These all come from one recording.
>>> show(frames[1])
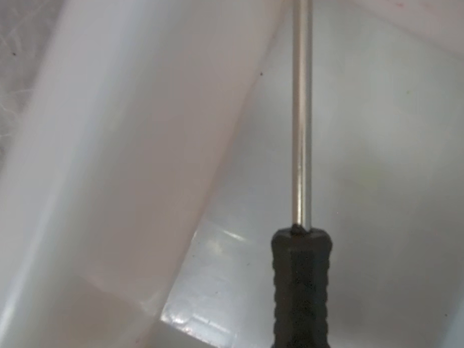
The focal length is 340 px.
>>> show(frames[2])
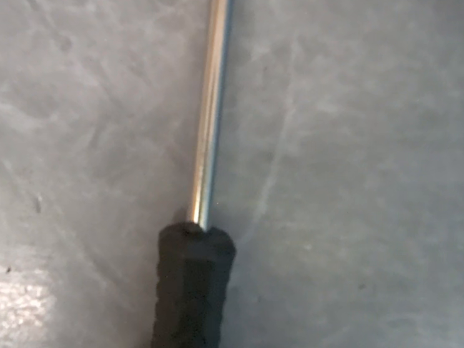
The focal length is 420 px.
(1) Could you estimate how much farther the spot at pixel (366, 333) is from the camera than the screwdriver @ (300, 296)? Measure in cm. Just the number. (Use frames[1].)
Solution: 3.5
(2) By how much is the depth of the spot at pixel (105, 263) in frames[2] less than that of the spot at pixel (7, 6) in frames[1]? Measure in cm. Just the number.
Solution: 5.9
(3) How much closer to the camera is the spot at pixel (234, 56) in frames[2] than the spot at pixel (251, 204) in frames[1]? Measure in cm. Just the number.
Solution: 4.1
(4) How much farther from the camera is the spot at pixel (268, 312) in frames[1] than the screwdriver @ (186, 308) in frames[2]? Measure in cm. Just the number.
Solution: 4.3
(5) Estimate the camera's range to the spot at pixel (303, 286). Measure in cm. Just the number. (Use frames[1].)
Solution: 8.4
